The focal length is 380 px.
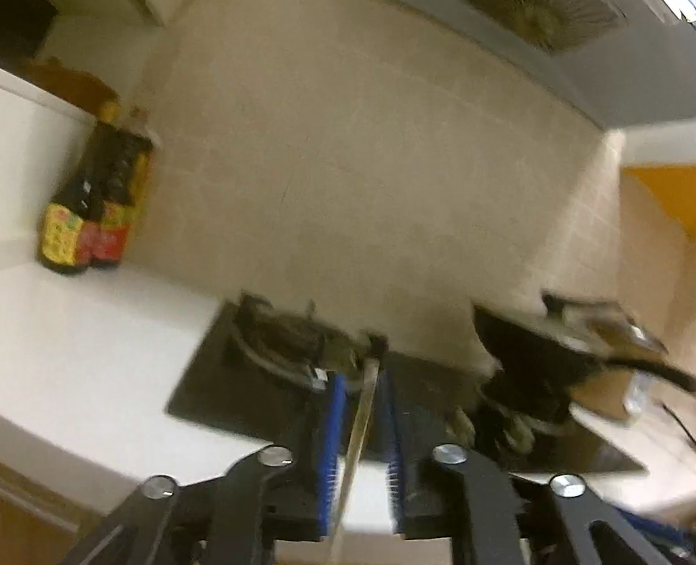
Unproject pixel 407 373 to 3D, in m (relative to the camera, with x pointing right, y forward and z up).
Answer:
(0.102, 0.646, -0.157)

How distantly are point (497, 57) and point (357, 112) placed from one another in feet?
1.336

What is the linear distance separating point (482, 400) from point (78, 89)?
89.5cm

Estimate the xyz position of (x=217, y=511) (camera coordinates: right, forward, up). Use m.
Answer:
(-0.026, 0.061, -0.044)

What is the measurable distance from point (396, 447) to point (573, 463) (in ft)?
1.706

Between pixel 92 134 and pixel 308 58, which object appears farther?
pixel 308 58

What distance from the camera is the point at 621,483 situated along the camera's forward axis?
1.318 feet

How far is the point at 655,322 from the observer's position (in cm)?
105.7

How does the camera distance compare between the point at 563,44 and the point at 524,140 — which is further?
the point at 524,140

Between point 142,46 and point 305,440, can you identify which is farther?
point 142,46

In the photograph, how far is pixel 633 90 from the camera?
0.644 meters

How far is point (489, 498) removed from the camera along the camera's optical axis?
64mm

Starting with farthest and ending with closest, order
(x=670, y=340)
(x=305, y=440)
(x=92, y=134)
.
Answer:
1. (x=670, y=340)
2. (x=92, y=134)
3. (x=305, y=440)

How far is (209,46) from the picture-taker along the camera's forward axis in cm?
67.8

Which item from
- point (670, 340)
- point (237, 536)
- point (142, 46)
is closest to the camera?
point (237, 536)

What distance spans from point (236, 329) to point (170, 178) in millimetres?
402

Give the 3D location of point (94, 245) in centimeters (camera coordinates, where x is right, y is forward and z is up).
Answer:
(-41.4, 52.4, 6.2)

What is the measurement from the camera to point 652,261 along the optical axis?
1.003 m

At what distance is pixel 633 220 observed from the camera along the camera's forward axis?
956mm

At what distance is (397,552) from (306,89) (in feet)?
2.634

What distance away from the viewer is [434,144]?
0.807 meters

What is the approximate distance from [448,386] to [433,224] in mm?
372

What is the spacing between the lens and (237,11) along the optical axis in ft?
2.201
